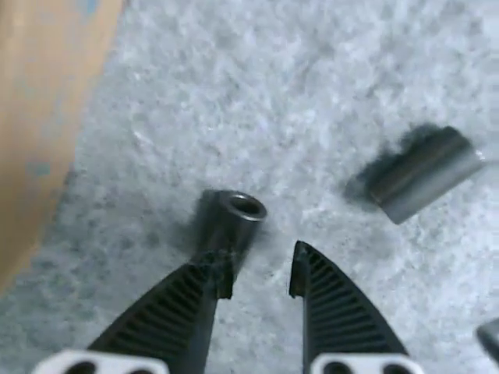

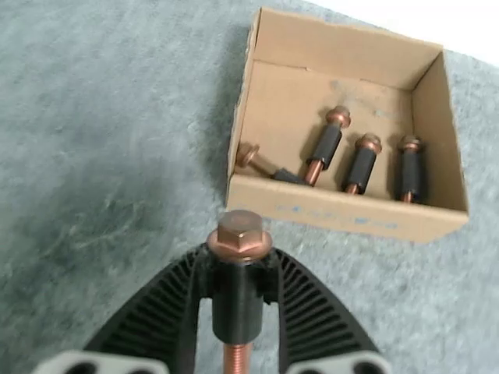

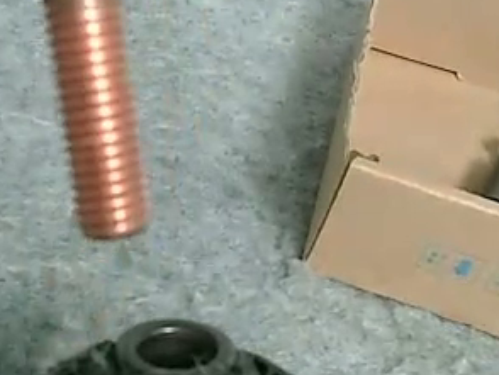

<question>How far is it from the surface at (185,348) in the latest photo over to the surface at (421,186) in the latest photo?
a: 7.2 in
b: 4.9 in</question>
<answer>b</answer>
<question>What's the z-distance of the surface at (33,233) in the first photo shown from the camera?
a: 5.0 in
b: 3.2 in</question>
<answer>a</answer>
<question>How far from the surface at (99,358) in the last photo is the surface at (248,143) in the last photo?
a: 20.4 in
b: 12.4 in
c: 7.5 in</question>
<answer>c</answer>
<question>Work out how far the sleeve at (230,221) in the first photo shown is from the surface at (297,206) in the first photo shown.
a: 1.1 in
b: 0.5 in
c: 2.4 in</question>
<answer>a</answer>
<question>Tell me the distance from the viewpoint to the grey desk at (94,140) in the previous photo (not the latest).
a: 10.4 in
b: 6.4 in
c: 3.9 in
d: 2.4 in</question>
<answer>a</answer>
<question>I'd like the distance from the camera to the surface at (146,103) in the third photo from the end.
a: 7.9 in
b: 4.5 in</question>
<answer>b</answer>
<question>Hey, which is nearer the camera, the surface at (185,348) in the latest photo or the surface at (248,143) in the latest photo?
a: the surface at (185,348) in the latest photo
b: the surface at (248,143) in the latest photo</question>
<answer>a</answer>
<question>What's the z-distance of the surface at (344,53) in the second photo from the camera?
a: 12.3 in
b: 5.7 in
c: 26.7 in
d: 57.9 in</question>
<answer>a</answer>
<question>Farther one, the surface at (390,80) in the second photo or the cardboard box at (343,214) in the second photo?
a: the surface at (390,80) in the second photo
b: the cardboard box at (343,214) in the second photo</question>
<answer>a</answer>
